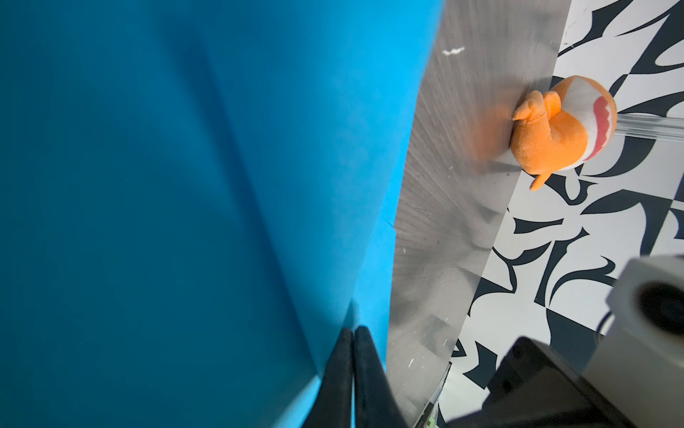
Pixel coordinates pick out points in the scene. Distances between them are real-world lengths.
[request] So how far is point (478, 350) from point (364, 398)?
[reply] It comes to 31.2 inches.
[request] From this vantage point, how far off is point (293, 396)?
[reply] Close to 3.2 inches.
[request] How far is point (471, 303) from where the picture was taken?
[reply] Point (471, 303) sits about 25.4 inches away.
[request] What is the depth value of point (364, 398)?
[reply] The camera is 2.4 inches from point (364, 398).
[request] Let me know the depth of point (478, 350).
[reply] About 26.7 inches from the camera.
